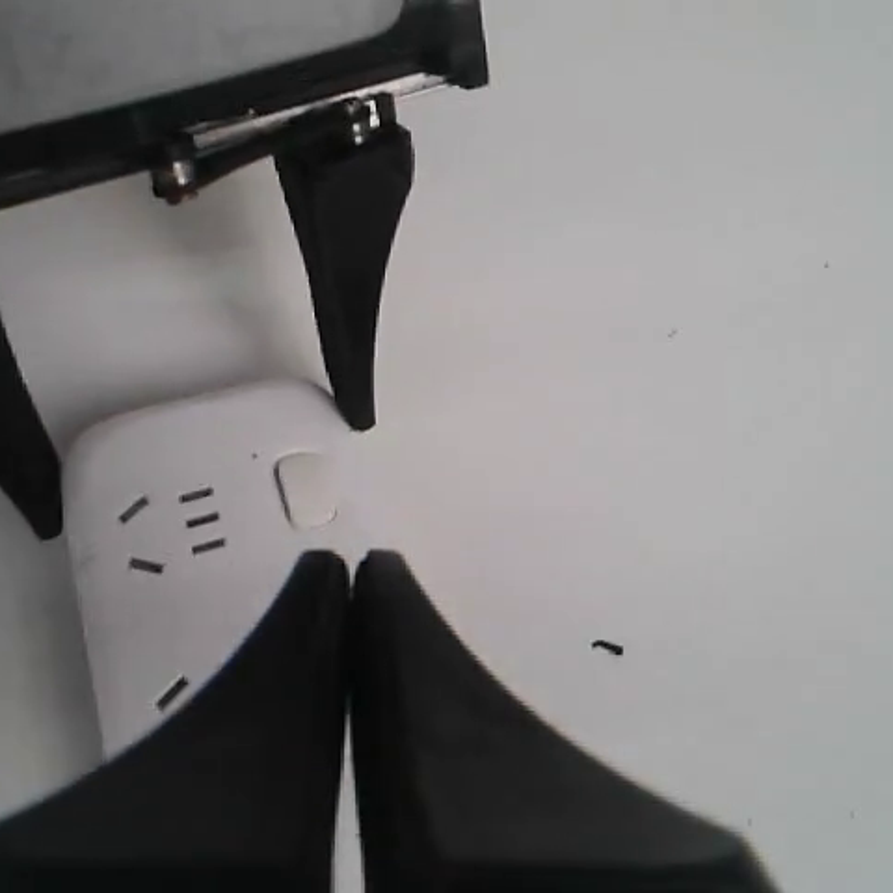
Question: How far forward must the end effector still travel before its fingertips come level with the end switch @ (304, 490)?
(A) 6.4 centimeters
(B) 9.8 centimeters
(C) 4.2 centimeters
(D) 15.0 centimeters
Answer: (B) 9.8 centimeters

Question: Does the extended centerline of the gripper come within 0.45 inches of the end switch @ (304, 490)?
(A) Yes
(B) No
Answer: (B) No

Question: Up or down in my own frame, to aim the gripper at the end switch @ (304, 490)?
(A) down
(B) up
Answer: (A) down

